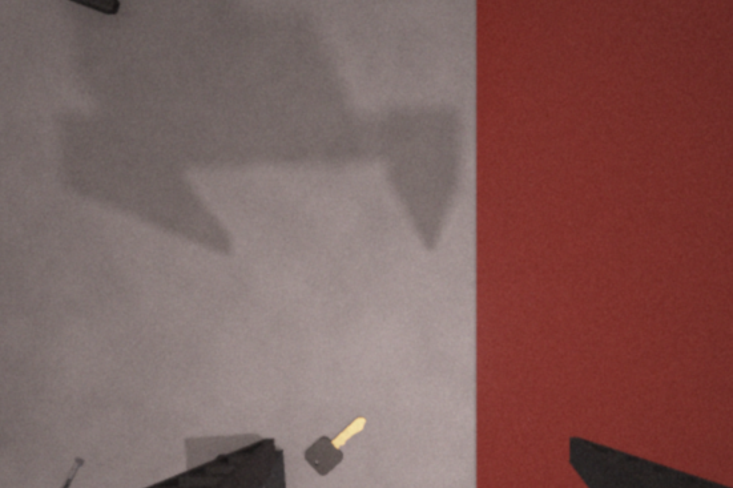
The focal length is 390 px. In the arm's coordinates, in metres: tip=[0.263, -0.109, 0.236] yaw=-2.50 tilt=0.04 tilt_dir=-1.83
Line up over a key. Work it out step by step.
Key: pixel (330, 448)
Going straight down, the gripper lands at: (398, 362)
Gap right in the image ≈ -0.057 m
Gap up in the image ≈ -0.070 m
Image right, in the arm's axes = (cos(yaw), sin(yaw)) = (cos(-2.50), sin(-2.50)) = (-0.801, -0.598)
Image up, in the arm's axes = (-sin(yaw), cos(yaw)) = (0.598, -0.801)
Move = gap right × image right + gap up × image up = -0.057 × (-0.801, -0.598) + (-0.070) × (0.598, -0.801) = (0.004, 0.090) m
Goal = tip + move = (0.263, -0.109) + (0.004, 0.090) = (0.267, -0.019) m
Length of the move = √(0.004² + 0.090²) = 0.090 m
Lined up to begin with (within 0.02 m)? 0.090 ≥ 0.02, so no
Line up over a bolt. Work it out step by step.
Bolt: pixel (71, 476)
Going straight down, the gripper lands at: (398, 362)
Gap right in the image ≈ -0.263 m
Gap up in the image ≈ -0.086 m
Image right, in the arm's axes = (cos(yaw), sin(yaw)) = (cos(-2.50), sin(-2.50)) = (-0.801, -0.598)
Image up, in the arm's axes = (-sin(yaw), cos(yaw)) = (0.598, -0.801)
Move = gap right × image right + gap up × image up = -0.263 × (-0.801, -0.598) + (-0.086) × (0.598, -0.801) = (0.159, 0.226) m
Goal = tip + move = (0.263, -0.109) + (0.159, 0.226) = (0.422, 0.117) m
Length of the move = √(0.159² + 0.226²) = 0.276 m
Lined up to begin with (within 0.02 m)? 0.276 ≥ 0.02, so no
